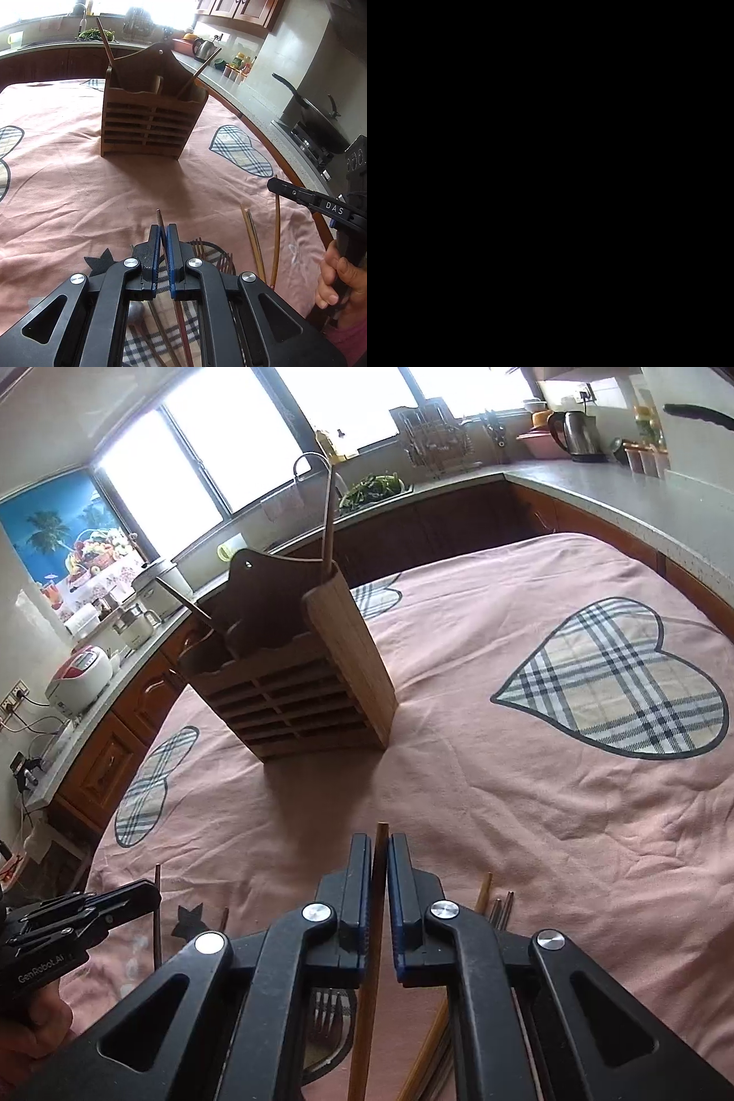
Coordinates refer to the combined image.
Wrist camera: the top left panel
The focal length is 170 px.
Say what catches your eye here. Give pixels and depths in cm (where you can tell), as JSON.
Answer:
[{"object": "wooden holder", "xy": [154, 124], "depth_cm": 24.9}, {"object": "thin dark chopstick", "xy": [159, 217]}]

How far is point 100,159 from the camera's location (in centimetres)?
25.2

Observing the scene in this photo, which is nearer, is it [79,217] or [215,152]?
[79,217]

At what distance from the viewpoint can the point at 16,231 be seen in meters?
0.127

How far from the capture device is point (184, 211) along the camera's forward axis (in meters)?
0.249

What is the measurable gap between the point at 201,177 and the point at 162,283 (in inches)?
7.63

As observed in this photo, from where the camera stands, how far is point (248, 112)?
596 mm

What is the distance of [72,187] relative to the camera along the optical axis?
0.200 m

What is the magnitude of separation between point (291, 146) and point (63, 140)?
66.8 centimetres

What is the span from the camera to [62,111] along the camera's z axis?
0.952ft

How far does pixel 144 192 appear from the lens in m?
0.244

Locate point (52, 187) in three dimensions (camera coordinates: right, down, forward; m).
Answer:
(-0.174, 0.005, 0.185)

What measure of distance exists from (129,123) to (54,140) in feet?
0.466

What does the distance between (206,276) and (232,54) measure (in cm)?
165.2

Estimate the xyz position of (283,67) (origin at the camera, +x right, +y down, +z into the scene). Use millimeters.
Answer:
(570, -622, 673)

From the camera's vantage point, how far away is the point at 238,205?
11.82 inches

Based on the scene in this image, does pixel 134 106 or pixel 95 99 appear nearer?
pixel 134 106

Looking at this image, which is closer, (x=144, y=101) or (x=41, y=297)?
(x=41, y=297)
